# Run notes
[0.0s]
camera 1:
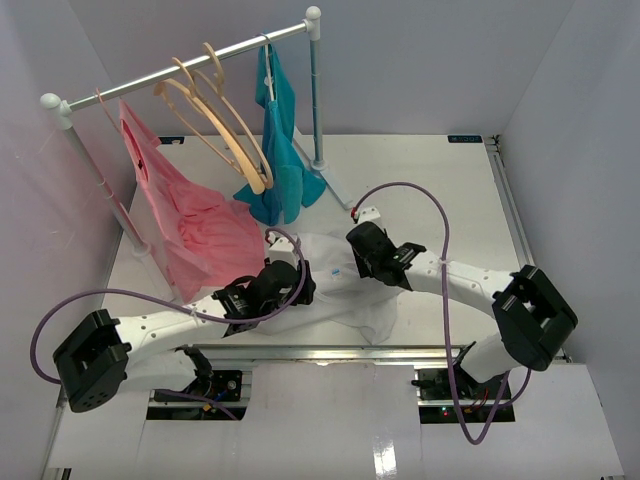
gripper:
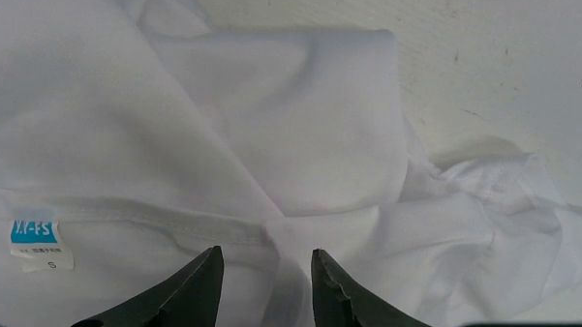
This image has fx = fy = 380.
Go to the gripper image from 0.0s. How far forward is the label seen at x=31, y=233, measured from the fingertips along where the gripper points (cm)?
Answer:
Approx. 0.7 cm.
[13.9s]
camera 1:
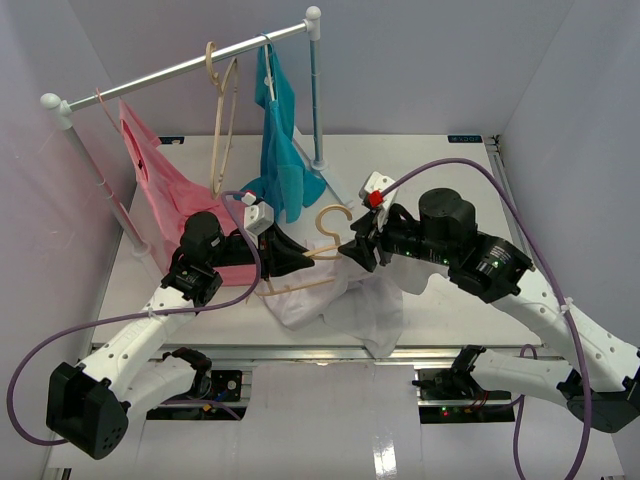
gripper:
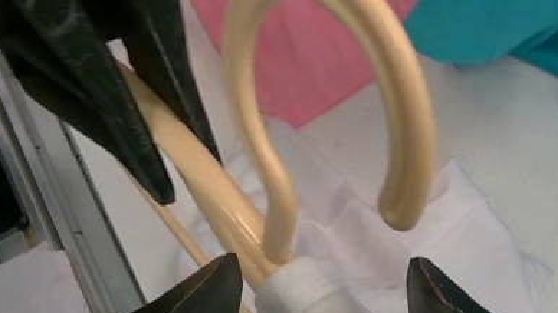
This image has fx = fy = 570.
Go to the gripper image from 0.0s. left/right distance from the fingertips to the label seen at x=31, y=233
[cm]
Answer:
It comes to 9.4 cm to the left.
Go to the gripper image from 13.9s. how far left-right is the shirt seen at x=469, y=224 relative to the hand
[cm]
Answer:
Estimate: 10.0 cm to the right.
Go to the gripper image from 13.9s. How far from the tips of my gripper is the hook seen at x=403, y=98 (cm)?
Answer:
The hook seen at x=403, y=98 is 6.7 cm away.
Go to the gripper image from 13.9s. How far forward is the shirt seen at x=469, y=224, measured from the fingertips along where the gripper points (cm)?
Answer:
Looks like 18.3 cm.
